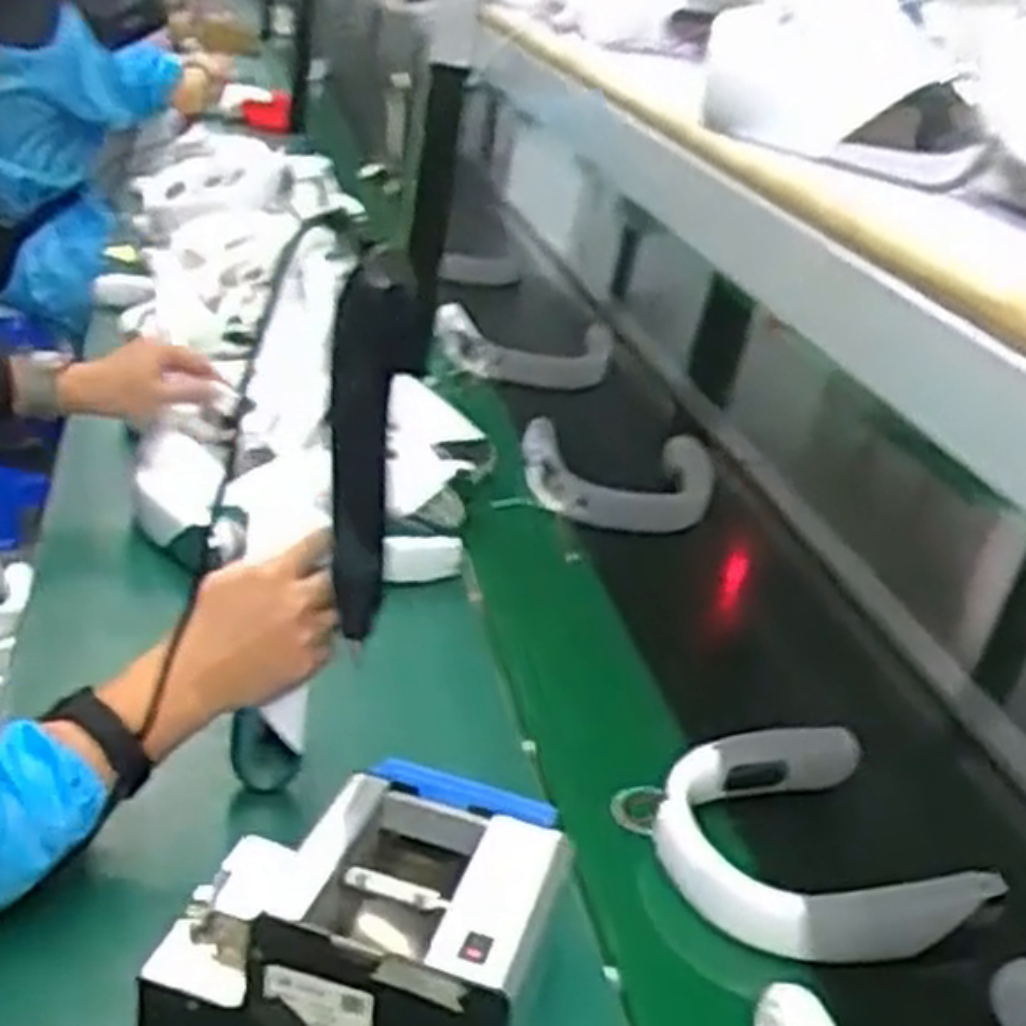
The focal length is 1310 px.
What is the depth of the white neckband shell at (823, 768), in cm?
90.3
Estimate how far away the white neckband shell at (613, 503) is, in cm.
144.2
